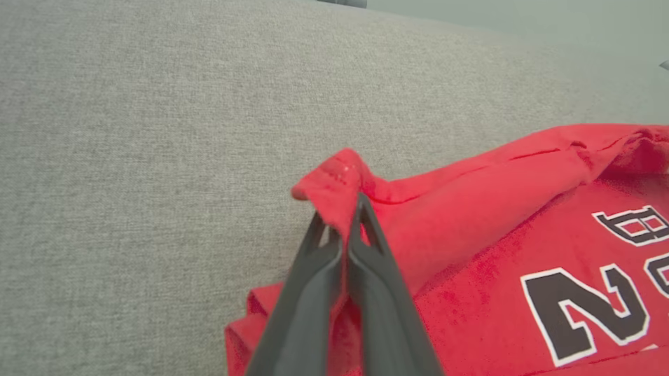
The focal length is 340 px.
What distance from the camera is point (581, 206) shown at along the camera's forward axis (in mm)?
222

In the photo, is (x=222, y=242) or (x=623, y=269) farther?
(x=623, y=269)

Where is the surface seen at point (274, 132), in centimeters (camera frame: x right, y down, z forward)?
(-3.4, -3.2, 19.3)

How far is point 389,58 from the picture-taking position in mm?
271

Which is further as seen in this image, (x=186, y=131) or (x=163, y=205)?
(x=186, y=131)

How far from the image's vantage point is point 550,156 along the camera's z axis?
188mm

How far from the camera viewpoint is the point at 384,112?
0.226 m

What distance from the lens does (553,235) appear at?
0.202 metres

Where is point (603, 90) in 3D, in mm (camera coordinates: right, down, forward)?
(280, -102, 346)

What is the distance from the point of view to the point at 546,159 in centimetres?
18.6

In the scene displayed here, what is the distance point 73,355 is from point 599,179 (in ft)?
1.029

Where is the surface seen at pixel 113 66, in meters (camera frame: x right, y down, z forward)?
(-0.129, -0.071, 0.193)

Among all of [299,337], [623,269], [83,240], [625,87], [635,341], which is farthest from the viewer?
[625,87]

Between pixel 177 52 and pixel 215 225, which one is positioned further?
pixel 177 52

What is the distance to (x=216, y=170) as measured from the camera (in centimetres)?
17.0

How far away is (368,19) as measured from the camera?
1.034 ft

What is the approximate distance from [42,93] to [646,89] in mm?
575

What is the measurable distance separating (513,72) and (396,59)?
0.405ft

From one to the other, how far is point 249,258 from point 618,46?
1107 mm

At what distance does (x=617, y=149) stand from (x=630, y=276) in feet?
0.254

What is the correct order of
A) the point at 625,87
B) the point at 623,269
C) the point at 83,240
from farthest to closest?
the point at 625,87
the point at 623,269
the point at 83,240

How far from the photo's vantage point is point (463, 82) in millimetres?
276

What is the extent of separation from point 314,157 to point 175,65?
0.105 m
